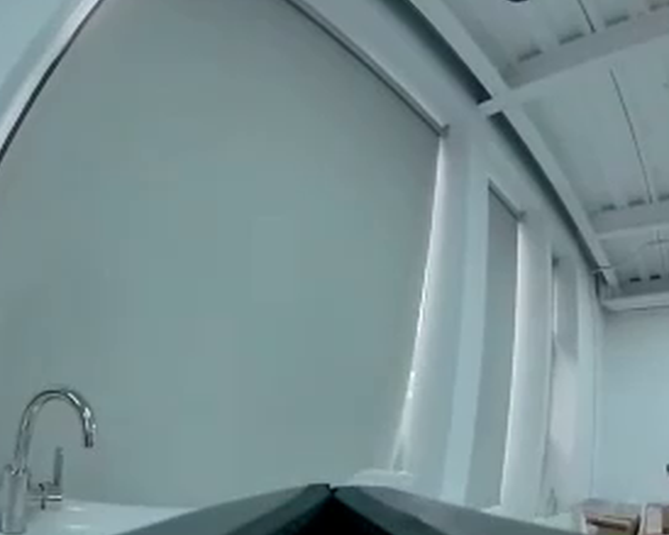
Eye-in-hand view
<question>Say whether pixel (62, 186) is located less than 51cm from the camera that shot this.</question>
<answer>no</answer>
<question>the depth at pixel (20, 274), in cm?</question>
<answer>66.0cm</answer>
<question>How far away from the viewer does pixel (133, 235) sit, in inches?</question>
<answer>33.5in</answer>
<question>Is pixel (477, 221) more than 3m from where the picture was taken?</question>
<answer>no</answer>
